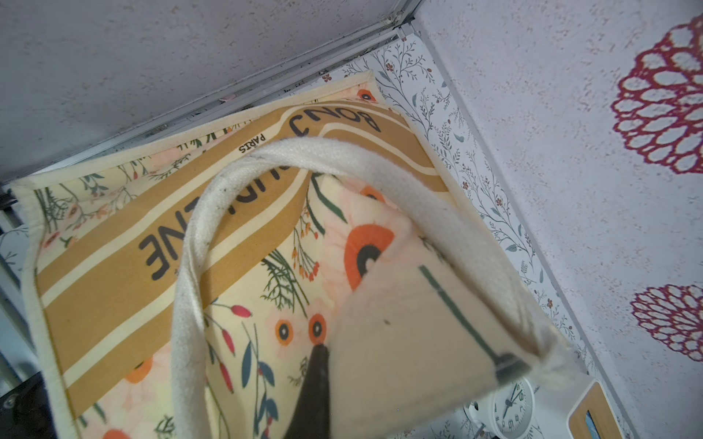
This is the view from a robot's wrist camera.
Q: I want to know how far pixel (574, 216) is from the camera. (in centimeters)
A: It's about 47.3 cm away.
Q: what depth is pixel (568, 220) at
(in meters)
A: The depth is 0.487 m.
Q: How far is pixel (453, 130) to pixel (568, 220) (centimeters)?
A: My estimate is 28.3 cm.
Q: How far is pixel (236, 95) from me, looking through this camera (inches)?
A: Around 15.0 in.
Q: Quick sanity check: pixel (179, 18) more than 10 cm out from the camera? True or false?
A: True.
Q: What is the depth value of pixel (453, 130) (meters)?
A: 0.490 m from the camera.
